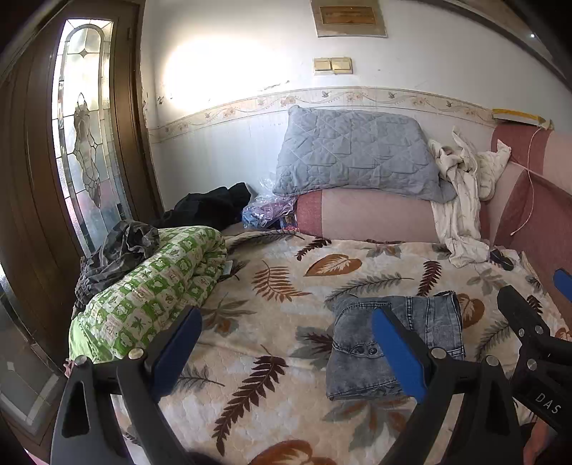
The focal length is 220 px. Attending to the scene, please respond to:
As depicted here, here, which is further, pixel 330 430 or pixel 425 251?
pixel 425 251

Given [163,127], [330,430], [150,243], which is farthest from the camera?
[163,127]

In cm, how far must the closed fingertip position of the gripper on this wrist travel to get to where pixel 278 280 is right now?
46.3

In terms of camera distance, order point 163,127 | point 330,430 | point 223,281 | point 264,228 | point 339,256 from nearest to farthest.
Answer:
point 330,430
point 223,281
point 339,256
point 264,228
point 163,127

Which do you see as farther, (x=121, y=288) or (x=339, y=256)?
(x=339, y=256)

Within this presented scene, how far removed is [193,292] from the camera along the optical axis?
1.640 ft

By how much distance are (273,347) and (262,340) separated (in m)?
0.029

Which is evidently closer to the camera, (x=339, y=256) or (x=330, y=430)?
(x=330, y=430)

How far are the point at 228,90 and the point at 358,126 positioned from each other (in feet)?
2.148

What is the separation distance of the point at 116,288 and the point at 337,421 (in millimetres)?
471

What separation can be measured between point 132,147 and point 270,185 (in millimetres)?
806

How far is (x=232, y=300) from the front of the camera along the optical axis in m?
0.526

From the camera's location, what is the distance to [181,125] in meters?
0.984

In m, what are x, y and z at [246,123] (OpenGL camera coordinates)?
(-0.186, 0.591, -0.924)

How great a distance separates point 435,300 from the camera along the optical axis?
354mm

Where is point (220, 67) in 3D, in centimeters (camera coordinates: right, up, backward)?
(-32.6, 90.7, -79.6)

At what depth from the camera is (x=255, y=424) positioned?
0.254 meters

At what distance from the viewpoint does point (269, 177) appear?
102.2 cm

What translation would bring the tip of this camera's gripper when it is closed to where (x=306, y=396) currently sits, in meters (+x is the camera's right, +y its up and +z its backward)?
(0.036, -0.210, -0.166)

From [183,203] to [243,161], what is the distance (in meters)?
0.414

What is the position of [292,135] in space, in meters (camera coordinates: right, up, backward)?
(0.028, 0.420, -0.750)

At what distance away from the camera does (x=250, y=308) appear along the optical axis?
1.636ft

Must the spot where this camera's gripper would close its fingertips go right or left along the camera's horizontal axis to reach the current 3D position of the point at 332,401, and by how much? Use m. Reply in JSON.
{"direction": "right", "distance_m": 0.077}

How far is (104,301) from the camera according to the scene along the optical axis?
0.312m

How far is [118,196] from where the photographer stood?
2.841 ft

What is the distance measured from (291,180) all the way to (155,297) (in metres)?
0.573

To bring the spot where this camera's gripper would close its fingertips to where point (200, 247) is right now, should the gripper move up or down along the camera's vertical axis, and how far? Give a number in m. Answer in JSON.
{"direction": "up", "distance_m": 0.033}
